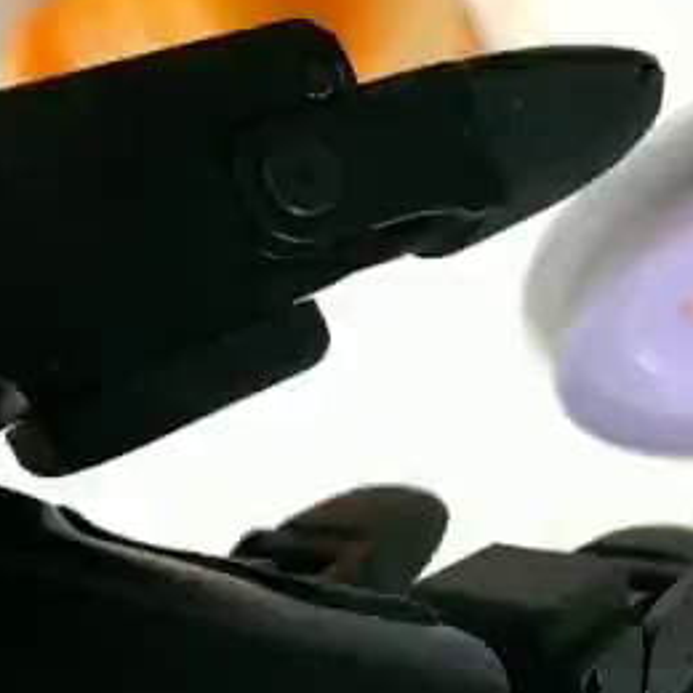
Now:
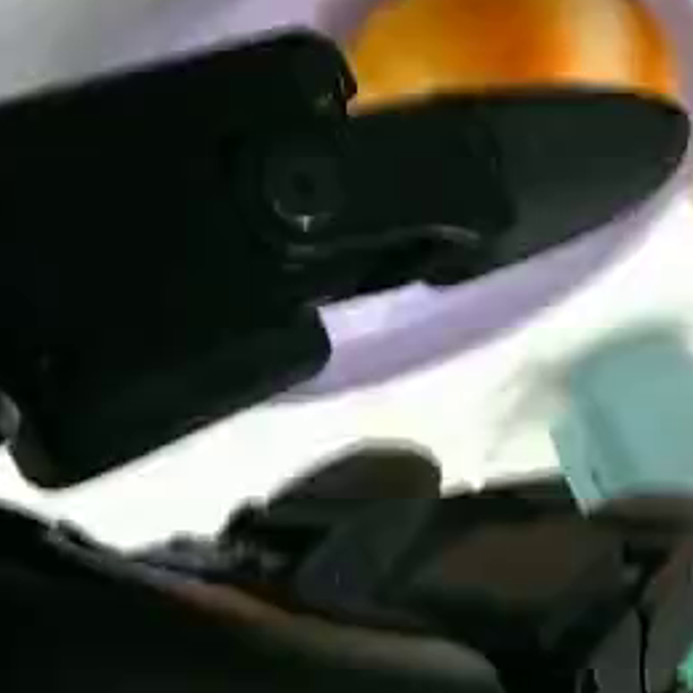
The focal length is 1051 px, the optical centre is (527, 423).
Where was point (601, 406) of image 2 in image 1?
out of view
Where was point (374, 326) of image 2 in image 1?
out of view
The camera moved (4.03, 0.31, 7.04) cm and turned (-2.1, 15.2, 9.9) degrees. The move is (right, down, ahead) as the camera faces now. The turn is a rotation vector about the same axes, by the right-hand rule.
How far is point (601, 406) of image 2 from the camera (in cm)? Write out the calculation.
In image 1: out of view, so can't triangulate
Estimated depth ≈ 49.5 cm
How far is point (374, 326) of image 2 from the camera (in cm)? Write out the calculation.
In image 1: out of view, so can't triangulate
Estimated depth ≈ 35.4 cm
